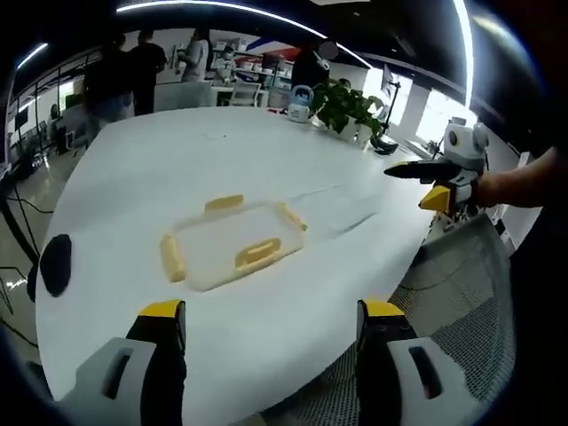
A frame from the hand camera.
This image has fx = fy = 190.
Prompt: In this picture, how far from the camera is the point at (x=138, y=130)?
Response: I'd estimate 54.9 cm.

Prompt: What's the distance to the point at (x=119, y=213) from the camera position?
Response: About 22.8 cm.

Prompt: which one closer to camera, the point at (x=402, y=128) or the point at (x=258, y=324)?
Response: The nearer one is the point at (x=258, y=324).

Prompt: Tell me the distance from the viewpoint to the point at (x=383, y=307).
Response: Approximately 9.0 cm.

Prompt: In this photo, does the point at (x=214, y=322) lie less than 12 cm from the point the shot was taken from? Write 1 for yes and 0 for no.
Response: 0

Prompt: depth of the point at (x=169, y=72)
Response: Roughly 198.9 cm.

Prompt: Quick check: how far is the point at (x=119, y=213) from the point at (x=258, y=324)?
Response: Close to 28.0 cm.

